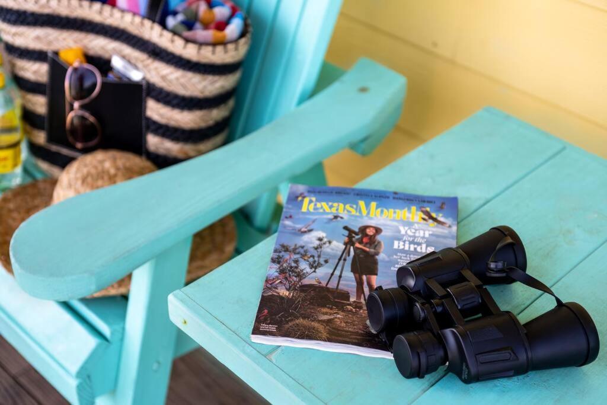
Work out how far the sunglasses at (77, 98) is from the camera's viewpoint. Round it. Answer: 148 cm.
In the real world which is larger: the sunglasses at (77, 98) or the binocular lens barrel at (502, 346)? Answer: The binocular lens barrel.
Let's figure out how wide the binocular lens barrel at (502, 346) is. Round it. Answer: 5 cm.
Nearer to camera: the binocular lens barrel at (502, 346), or the chair armrest at (195, 189)? Answer: The binocular lens barrel.
The magazine at (344, 262): how wide? Round it. Answer: 19 cm.
What's the biggest dimension of the binoculars at (474, 317)? Round it. Answer: 22 cm.
Please compute the straight-line distance between the sunglasses at (77, 98) and the magazine at (344, 262). Round it. Answer: 54 cm.
Tell me how far into the scene the binoculars at (474, 317) sits, measured from the camera. Round it. Answer: 107 cm.
